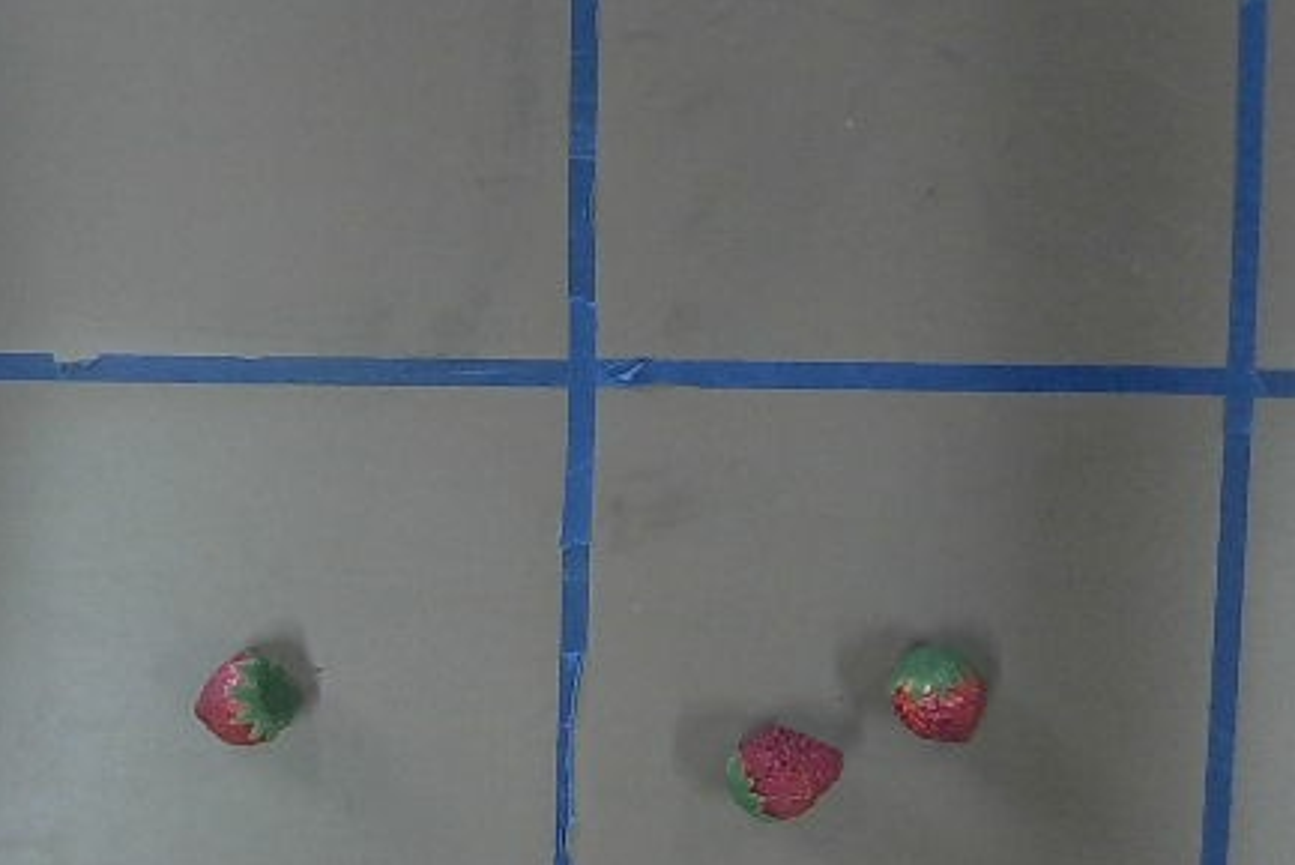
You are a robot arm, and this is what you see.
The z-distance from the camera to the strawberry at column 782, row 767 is 48 cm.
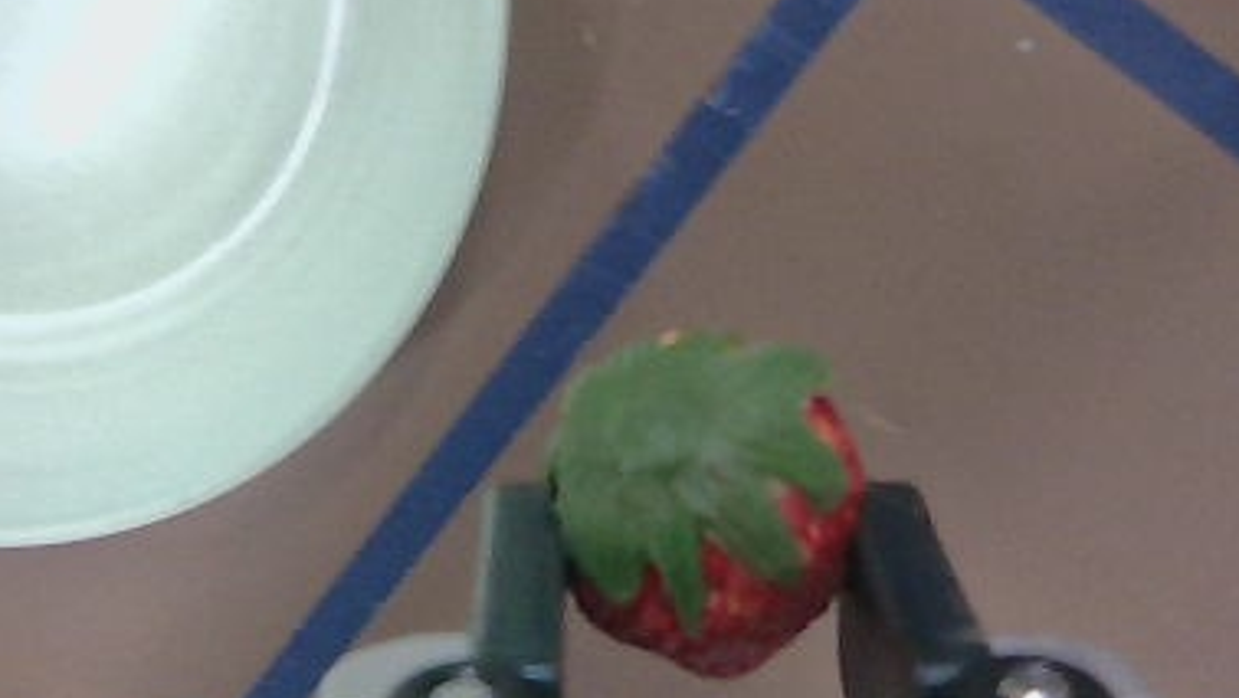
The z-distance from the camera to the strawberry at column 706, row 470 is 14 cm.
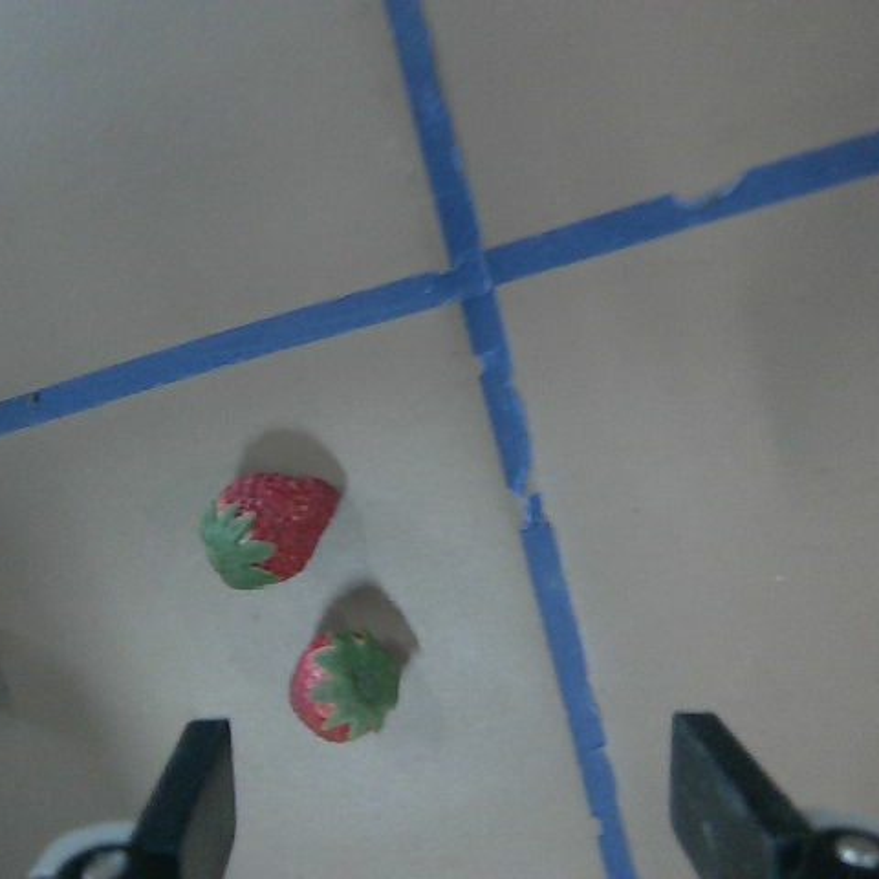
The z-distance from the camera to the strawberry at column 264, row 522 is 23 cm.
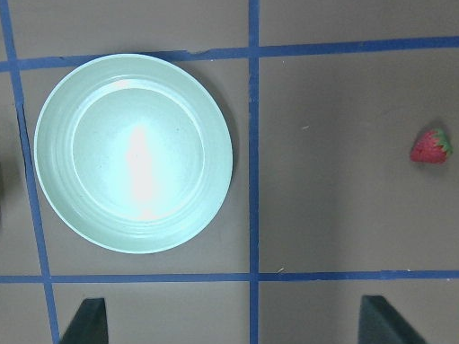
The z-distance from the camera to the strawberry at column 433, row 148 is 39 cm.
